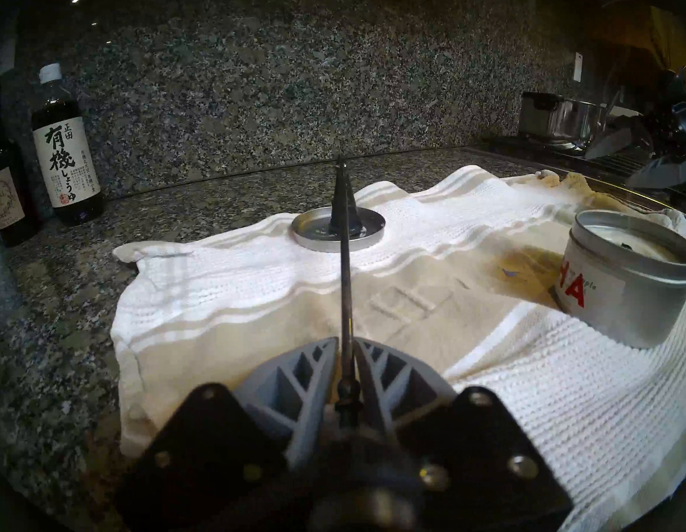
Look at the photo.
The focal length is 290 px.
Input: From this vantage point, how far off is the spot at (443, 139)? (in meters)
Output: roughly 0.673 meters
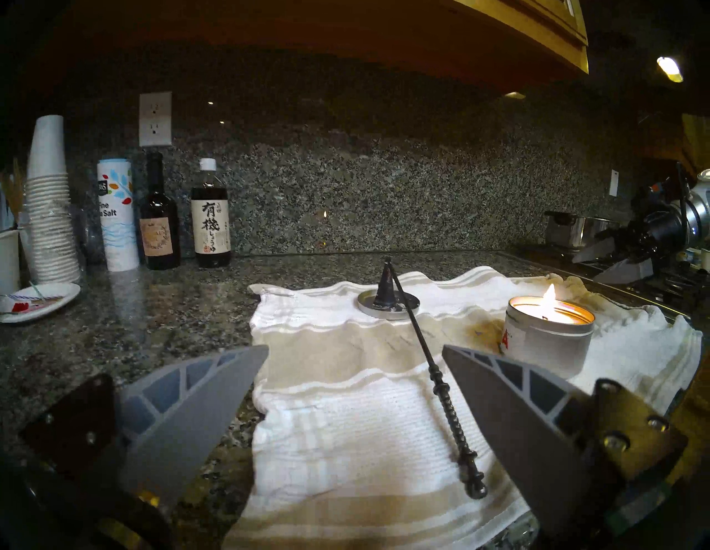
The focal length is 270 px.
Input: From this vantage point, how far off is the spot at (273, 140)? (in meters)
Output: roughly 0.555 meters
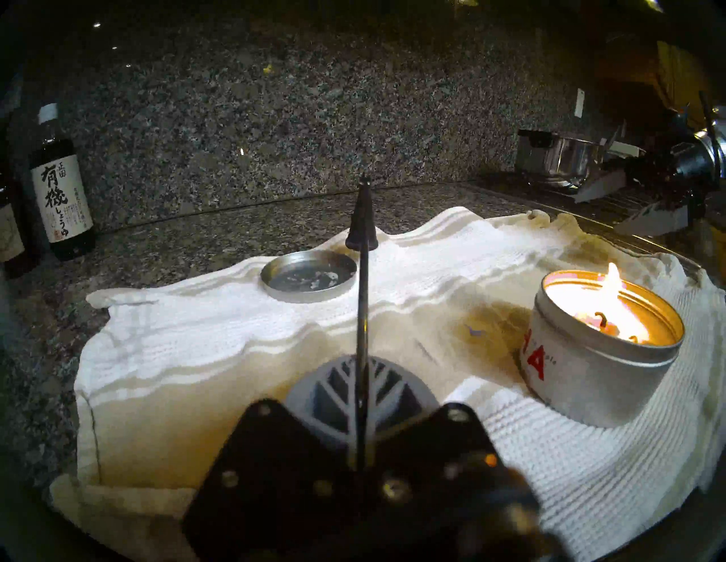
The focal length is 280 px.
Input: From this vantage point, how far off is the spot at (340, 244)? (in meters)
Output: roughly 0.290 meters
